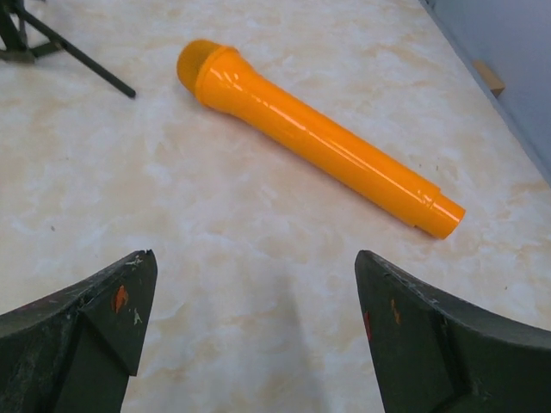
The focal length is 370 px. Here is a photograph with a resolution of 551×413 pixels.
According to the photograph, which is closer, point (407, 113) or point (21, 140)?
point (21, 140)

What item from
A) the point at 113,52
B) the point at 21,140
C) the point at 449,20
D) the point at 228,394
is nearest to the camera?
the point at 228,394

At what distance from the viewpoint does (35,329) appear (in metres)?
0.07

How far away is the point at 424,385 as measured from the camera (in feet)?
0.29

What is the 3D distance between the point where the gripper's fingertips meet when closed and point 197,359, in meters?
0.09

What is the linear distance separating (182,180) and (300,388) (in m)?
0.15

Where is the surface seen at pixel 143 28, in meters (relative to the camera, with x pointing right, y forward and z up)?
(-0.130, 0.359, 0.174)

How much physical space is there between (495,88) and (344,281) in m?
0.30

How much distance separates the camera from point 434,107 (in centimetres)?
33.4

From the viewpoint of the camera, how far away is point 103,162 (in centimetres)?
26.6

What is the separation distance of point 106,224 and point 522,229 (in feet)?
0.94

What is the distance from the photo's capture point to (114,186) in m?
0.26

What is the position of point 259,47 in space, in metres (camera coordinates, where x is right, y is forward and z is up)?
(-0.016, 0.359, 0.153)

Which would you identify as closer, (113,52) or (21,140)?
(21,140)

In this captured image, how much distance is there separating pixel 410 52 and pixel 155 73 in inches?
9.83

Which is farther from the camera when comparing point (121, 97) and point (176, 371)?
point (121, 97)

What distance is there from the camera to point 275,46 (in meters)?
0.36

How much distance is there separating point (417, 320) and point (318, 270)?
5.60 inches

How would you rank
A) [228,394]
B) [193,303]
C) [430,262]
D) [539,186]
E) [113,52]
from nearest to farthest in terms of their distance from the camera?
[228,394], [193,303], [430,262], [539,186], [113,52]

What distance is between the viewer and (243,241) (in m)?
0.24

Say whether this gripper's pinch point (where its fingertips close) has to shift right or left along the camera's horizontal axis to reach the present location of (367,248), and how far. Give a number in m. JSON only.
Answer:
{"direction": "right", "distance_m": 0.069}

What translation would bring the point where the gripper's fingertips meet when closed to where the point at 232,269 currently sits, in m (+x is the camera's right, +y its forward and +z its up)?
(-0.018, 0.081, -0.018)

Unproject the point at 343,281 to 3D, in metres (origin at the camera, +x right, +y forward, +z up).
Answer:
(0.042, 0.233, -0.047)

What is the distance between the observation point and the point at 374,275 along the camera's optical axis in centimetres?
12.9

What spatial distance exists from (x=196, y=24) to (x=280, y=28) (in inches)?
3.32

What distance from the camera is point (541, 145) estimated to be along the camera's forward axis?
0.35m

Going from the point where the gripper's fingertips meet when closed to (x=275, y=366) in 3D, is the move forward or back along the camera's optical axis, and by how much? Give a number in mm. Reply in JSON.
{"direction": "forward", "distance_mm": 52}
